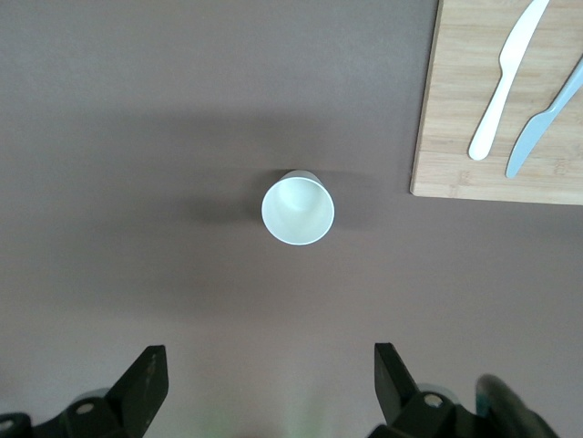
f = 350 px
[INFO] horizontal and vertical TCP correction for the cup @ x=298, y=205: Right by 20 millimeters; up by 45 millimeters
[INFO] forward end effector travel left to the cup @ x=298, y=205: 284 millimeters
